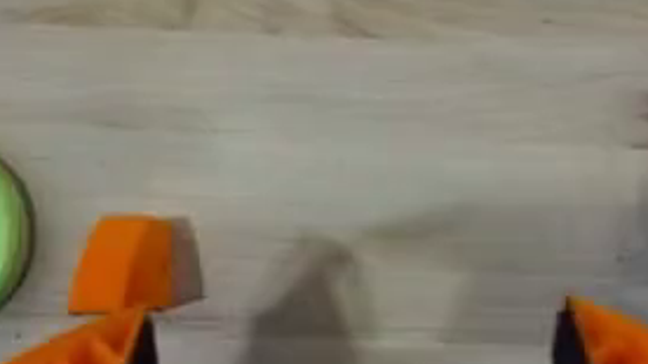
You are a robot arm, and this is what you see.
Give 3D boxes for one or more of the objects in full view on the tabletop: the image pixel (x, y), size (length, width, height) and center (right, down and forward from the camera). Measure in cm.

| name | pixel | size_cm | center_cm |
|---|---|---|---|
| small orange block | [125, 261] | [3.7, 2.6, 8.8] | [-7.7, 3.3, 34.9] |

